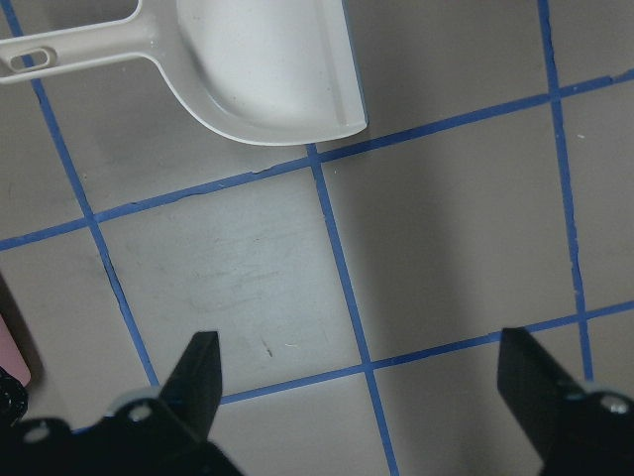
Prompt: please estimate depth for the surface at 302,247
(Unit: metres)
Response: 0.475

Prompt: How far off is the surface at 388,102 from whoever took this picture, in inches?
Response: 17.8

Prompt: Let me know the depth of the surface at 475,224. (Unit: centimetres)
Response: 46.9

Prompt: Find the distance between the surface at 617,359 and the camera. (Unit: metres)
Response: 0.489

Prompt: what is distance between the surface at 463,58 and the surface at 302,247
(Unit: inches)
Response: 9.6

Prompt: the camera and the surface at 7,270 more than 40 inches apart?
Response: no

